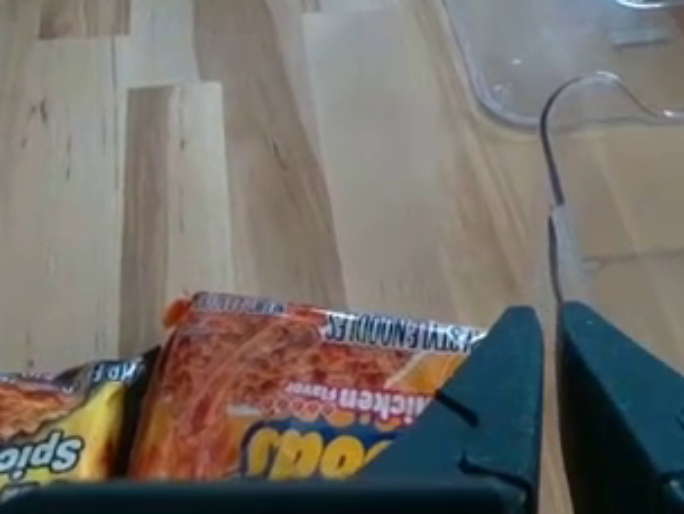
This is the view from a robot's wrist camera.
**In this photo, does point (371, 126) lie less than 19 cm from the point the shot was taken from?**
nope

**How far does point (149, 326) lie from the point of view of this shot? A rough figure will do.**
approximately 31 cm

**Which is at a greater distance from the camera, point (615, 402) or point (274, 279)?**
point (274, 279)

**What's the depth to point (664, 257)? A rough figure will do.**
approximately 32 cm

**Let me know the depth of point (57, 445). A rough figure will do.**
approximately 25 cm

